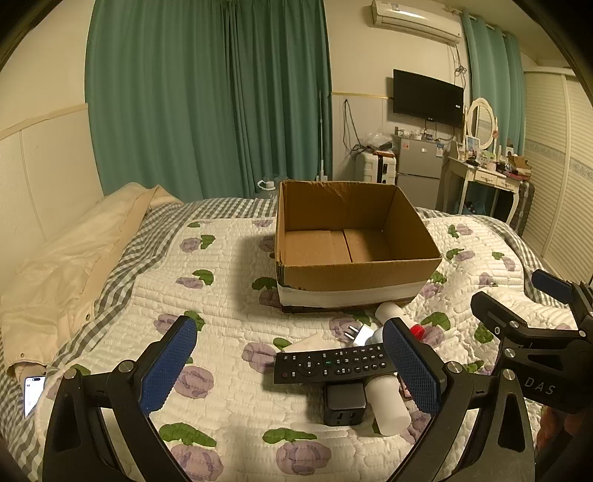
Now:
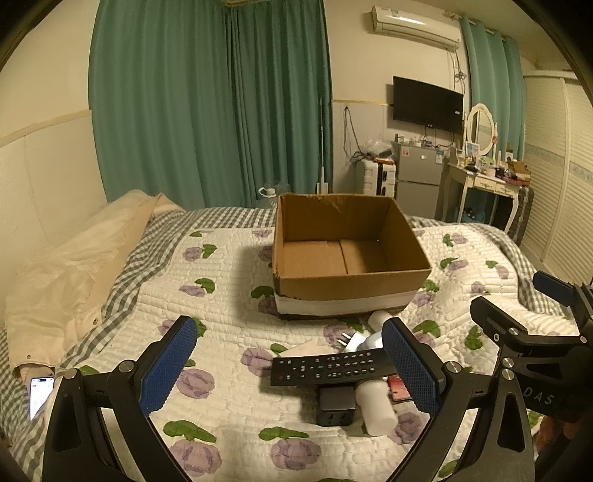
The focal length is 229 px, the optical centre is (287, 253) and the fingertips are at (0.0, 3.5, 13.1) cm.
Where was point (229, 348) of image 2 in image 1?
[229, 343]
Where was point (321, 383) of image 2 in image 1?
[328, 380]
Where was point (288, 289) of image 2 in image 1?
[292, 279]
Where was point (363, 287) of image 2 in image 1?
[369, 278]
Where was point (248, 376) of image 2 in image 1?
[250, 374]
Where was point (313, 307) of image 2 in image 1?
[318, 299]
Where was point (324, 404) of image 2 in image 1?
[332, 403]
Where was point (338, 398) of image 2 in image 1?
[347, 396]
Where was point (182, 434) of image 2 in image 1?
[179, 439]
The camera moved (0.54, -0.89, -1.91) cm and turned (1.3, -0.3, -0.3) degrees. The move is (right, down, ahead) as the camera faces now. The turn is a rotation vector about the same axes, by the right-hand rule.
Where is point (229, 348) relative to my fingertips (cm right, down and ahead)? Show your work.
In image 1: (229, 343)
Lens distortion: small
With the camera's turn undone = (229, 343) rotated by (-1.3, 0.3, 0.3) degrees = (229, 349)
Parallax in y = 349 - 348 = 1 px, too small to triangulate
Estimated depth ≈ 28.9 cm
Right of the camera ≈ -8.0 cm
Down from the camera ≈ 13.1 cm
Offset = (right, down, depth) - fingertips = (-8.0, 13.1, 28.9) - (0.0, 3.5, 13.1) = (-8.0, 9.6, 15.8) cm
Would closing now pinch that exact spot? no
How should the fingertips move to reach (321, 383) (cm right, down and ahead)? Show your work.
In image 1: (328, 380)
Lens distortion: too large to triangulate
Estimated depth ≈ 22.4 cm
Right of the camera ≈ 3.8 cm
Down from the camera ≈ 14.6 cm
Offset = (right, down, depth) - fingertips = (3.8, 14.6, 22.4) - (0.0, 3.5, 13.1) = (3.8, 11.1, 9.3) cm
Would closing now pinch that exact spot? no
